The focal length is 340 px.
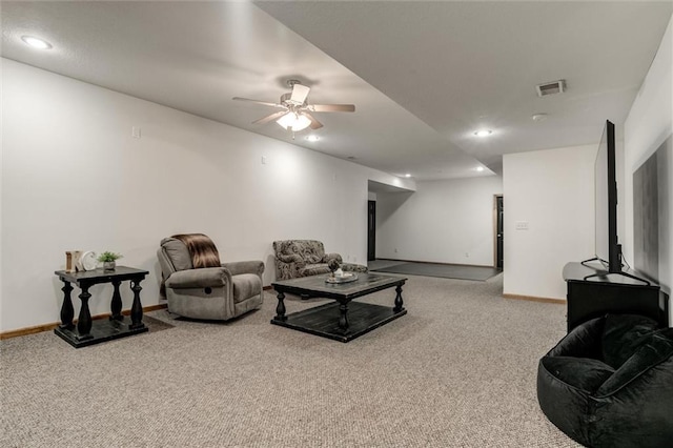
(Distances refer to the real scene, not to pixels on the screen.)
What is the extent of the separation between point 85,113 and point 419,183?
8.88 metres

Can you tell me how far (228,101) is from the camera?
13.6 feet

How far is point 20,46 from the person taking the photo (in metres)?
2.99

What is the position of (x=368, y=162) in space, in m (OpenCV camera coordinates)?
(0.74, -1.43, 7.86)

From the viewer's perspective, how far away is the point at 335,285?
3.70 m

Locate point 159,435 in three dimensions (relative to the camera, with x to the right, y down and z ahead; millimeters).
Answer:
(-912, 1090, 1744)

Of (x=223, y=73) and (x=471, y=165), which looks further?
(x=471, y=165)

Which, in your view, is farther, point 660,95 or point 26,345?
point 26,345

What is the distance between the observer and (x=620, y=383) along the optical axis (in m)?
1.62

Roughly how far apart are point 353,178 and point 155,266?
484cm

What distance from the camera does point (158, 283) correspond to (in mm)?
4348

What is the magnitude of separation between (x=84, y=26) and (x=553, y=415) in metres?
4.16

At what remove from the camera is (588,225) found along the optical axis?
4.98 metres

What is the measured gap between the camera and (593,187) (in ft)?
16.1

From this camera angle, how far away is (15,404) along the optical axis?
2039 mm

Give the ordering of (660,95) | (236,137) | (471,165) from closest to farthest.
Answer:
(660,95), (236,137), (471,165)

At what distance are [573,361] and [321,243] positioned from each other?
4785 millimetres

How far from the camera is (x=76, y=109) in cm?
365

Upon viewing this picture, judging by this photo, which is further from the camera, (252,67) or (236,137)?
(236,137)

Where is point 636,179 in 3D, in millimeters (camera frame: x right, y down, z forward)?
(2590, -386, 2924)

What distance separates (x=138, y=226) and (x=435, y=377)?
147 inches

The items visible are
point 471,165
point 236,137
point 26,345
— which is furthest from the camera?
point 471,165

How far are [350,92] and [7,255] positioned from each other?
377cm
